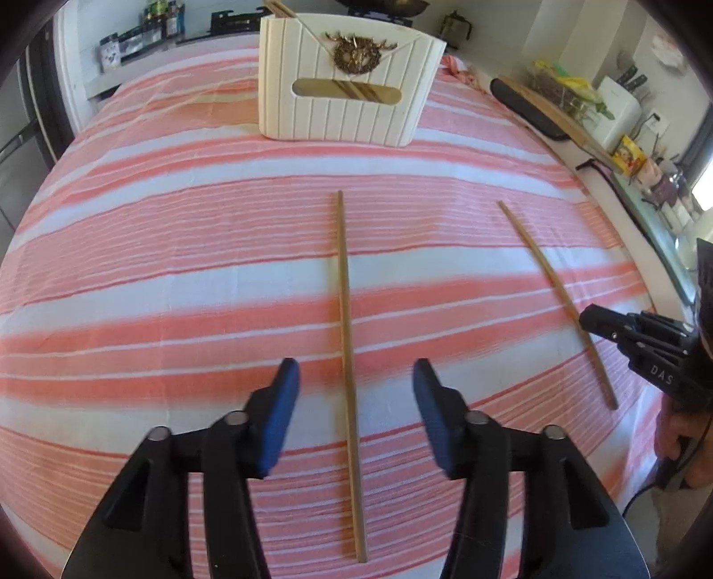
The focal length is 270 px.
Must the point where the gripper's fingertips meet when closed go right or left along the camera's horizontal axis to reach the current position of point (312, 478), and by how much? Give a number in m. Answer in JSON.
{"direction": "left", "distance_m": 0.019}

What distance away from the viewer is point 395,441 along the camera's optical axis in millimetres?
122

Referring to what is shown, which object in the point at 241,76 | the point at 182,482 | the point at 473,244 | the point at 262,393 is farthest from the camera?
the point at 241,76

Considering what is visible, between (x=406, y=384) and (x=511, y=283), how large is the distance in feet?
0.39

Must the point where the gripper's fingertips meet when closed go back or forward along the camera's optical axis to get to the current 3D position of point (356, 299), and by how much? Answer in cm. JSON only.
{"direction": "forward", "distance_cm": 2.6}

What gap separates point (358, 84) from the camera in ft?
0.60

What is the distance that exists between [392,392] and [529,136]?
0.52 m

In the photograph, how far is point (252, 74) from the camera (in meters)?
0.32

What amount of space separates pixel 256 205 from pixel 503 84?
2.115ft

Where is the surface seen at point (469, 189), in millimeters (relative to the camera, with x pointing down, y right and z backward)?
(-101, 111, -236)

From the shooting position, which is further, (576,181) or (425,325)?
(576,181)

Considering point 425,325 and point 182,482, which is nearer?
point 182,482

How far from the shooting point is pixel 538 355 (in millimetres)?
160

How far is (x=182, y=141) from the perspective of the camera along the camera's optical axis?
0.21m

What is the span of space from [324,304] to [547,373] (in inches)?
6.36

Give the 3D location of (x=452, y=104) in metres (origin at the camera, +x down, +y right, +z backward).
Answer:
(-0.324, 0.167, -0.364)

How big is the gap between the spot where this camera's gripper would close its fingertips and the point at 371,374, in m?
0.01

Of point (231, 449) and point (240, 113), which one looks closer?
point (231, 449)

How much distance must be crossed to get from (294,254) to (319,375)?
75mm

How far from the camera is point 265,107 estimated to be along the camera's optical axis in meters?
0.20

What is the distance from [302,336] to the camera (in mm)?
141

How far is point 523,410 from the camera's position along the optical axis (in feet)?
0.45

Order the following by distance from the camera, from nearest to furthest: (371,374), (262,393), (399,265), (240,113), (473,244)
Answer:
(262,393) → (371,374) → (399,265) → (473,244) → (240,113)

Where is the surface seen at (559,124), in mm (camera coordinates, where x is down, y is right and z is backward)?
(-323, 388, -335)

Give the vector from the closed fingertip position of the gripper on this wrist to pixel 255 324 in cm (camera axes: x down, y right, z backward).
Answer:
(-1.9, -5.2, -0.9)

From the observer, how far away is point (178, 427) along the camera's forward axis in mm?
104

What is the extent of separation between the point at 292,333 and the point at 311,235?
67mm
